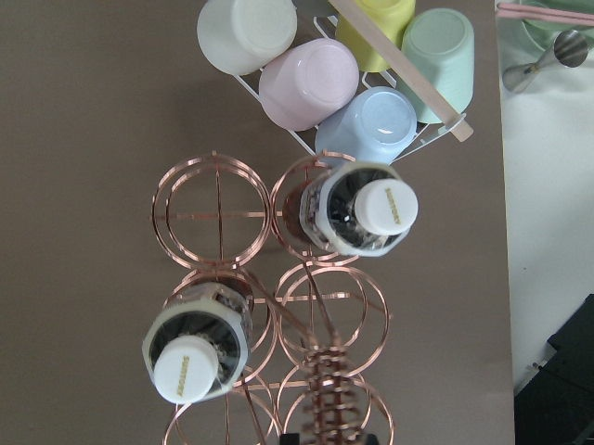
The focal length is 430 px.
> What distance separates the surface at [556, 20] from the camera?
Approximately 549 mm.
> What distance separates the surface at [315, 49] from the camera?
Approximately 348 mm.
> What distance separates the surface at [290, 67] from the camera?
Approximately 357 mm.
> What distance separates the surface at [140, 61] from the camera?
Approximately 492 mm.
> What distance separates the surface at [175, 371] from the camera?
Approximately 253 mm.
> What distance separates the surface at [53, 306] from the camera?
Approximately 483 mm.
